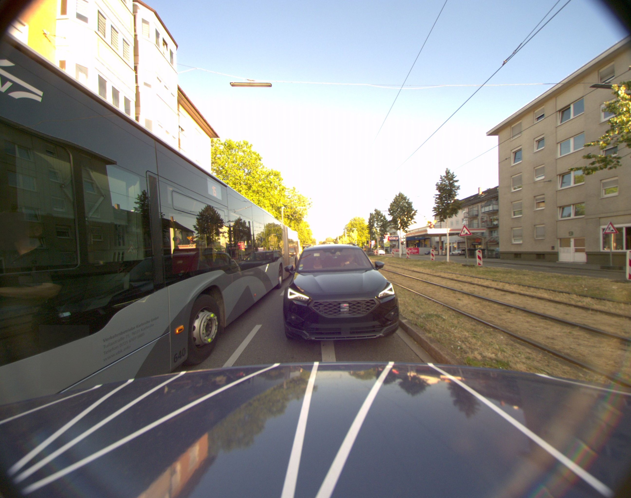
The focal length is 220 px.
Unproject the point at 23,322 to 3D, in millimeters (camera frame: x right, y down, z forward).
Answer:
(-1746, 422, 1319)

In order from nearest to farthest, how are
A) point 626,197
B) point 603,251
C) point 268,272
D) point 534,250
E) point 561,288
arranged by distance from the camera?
point 268,272 → point 561,288 → point 626,197 → point 603,251 → point 534,250

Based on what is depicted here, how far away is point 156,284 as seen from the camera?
2264mm

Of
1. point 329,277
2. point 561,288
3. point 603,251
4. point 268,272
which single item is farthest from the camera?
point 603,251

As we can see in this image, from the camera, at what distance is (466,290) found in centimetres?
820

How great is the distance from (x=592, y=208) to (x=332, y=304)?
24612 mm

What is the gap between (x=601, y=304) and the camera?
234 inches

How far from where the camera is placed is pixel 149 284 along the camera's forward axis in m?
2.15

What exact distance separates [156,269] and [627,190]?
25.6 meters

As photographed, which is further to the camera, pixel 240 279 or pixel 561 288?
pixel 561 288

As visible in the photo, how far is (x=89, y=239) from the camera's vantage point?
67.0 inches

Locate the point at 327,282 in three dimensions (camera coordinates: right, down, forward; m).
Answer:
(0.19, 0.55, 3.96)

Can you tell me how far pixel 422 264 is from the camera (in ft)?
61.9

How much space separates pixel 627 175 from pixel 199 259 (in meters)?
25.6

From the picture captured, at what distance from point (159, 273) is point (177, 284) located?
0.70 metres

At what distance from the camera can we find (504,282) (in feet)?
31.8

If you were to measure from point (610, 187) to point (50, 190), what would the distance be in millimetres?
26699

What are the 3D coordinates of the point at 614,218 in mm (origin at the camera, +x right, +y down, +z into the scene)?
(20591, -2282, 15312)

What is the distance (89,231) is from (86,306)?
22.5 inches

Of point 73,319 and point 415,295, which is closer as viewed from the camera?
point 73,319

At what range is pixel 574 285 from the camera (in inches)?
331

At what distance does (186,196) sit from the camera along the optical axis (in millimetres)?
2775
